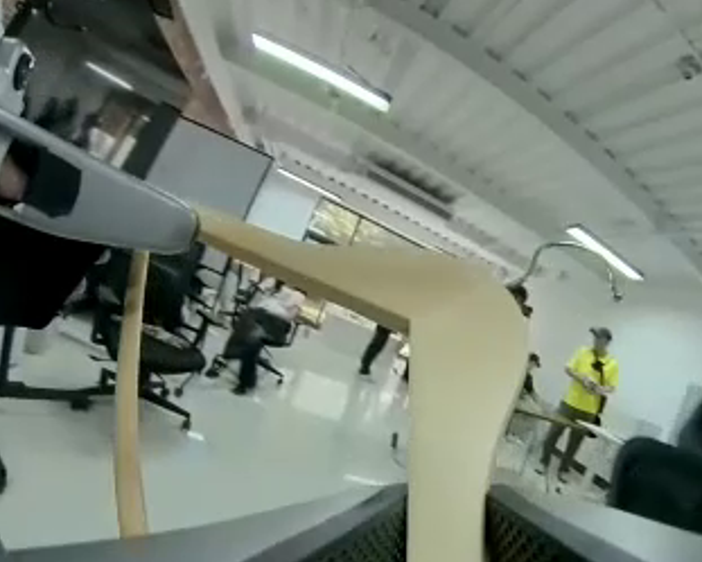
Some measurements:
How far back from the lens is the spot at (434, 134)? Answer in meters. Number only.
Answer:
3.28
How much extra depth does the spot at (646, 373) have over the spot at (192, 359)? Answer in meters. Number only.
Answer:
0.99
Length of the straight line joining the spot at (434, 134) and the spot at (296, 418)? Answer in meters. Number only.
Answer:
2.88
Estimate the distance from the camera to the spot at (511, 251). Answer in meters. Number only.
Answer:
4.71
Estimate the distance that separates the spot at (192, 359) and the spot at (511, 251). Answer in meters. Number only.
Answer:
4.45
